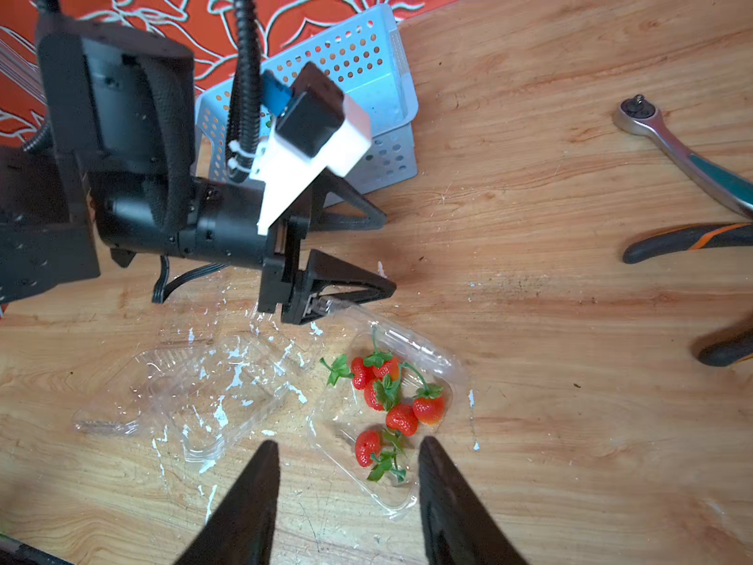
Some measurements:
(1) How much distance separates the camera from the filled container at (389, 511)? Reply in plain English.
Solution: Relative to the camera, the filled container at (389, 511) sits at a depth of 25.0 cm.
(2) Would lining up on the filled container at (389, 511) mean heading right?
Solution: Yes
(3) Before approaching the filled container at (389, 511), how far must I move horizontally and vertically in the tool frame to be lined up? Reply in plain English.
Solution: To center the filled container at (389, 511) on the tool axis, the gripper moves 2.9 cm right and 17.8 cm down.
